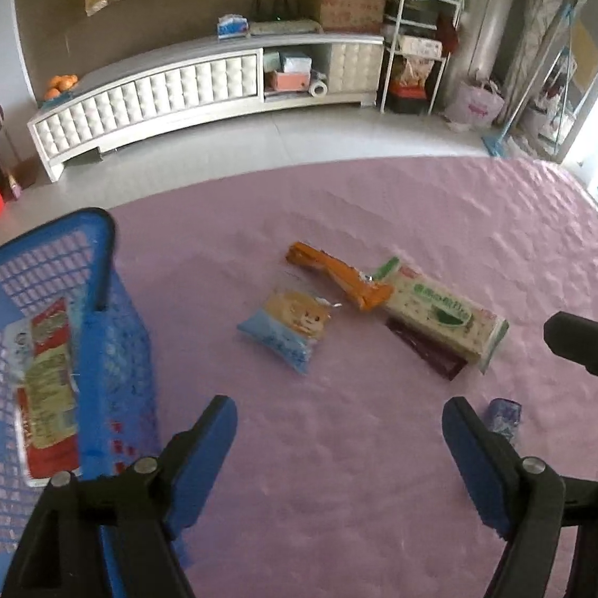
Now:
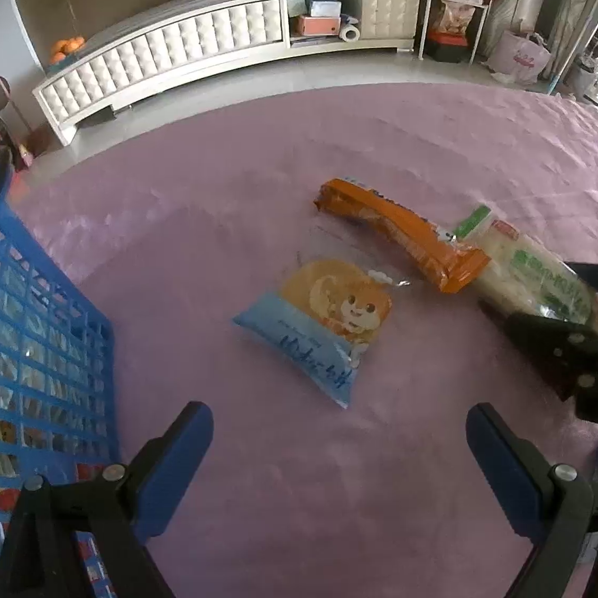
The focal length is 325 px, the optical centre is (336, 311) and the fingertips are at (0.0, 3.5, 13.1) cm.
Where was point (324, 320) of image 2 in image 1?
[290, 325]
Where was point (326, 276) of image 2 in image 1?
[292, 300]
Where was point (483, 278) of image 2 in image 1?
[390, 302]
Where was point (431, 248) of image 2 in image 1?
[355, 285]
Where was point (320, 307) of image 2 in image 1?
[288, 318]
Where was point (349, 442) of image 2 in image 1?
[307, 397]
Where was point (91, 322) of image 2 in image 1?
[131, 331]
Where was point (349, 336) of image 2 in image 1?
[304, 334]
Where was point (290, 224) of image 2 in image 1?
[269, 269]
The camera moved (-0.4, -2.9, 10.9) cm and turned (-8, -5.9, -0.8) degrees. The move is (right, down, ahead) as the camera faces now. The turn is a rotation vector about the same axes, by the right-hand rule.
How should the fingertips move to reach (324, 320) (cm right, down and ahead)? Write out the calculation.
Match in image 1: (290, 325)
Lens distortion: small
With the camera's turn undone = (290, 325) rotated by (8, 5.9, 0.8) degrees = (324, 279)
Disparity in y = 279 - 320 = -41 px
Pixels from centre = 279 - 311 = -32 px
Depth = (focal length × move down - pixels from centre × move ahead) / disparity = (325 × (-2.9) - (-32) × 10.9) / (-41) = (-942.5 - (-348.8)) / (-41) = -593.7 / (-41) = 14.5 cm
Right of the camera = (x - centre x) × depth / focal length = (324 - 336) × 14.5 / 325 = -0.5 cm
Down from the camera = (y - centre y) × depth / focal length = (320 - 311) × 14.5 / 325 = 0.4 cm
Offset = (right, down, depth) - fingertips = (-0.5, 0.4, 14.5) - (0.0, 3.5, 13.1) = (-0.5, -3.1, 1.4) cm
Would the fingertips close on that exact spot? no
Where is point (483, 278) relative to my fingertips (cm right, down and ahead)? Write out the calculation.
Match in image 1: (390, 302)
Lens distortion: too large to triangulate
Estimated depth ≈ 16.5 cm
Right of the camera ≈ 8.0 cm
Down from the camera ≈ -1.8 cm
Offset = (right, down, depth) - fingertips = (8.0, -1.8, 16.5) - (0.0, 3.5, 13.1) = (8.0, -5.3, 3.4) cm
Would the fingertips close on that exact spot? no
